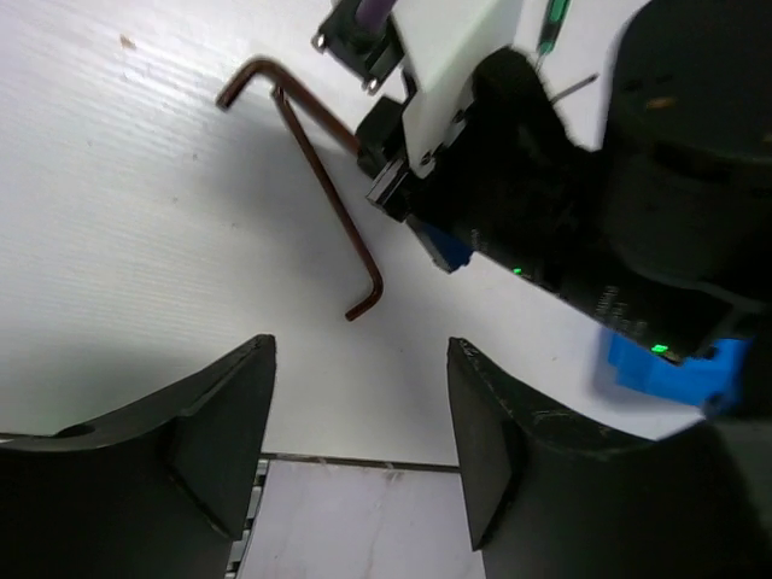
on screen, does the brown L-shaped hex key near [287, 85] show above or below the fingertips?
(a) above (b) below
(a)
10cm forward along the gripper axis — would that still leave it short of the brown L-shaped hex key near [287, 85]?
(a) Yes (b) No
(a)
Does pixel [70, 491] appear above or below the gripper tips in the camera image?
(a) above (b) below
(b)
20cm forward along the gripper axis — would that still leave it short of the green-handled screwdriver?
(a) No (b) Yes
(b)
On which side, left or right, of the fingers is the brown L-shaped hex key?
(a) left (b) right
(a)
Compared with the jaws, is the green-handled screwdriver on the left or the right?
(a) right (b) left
(a)
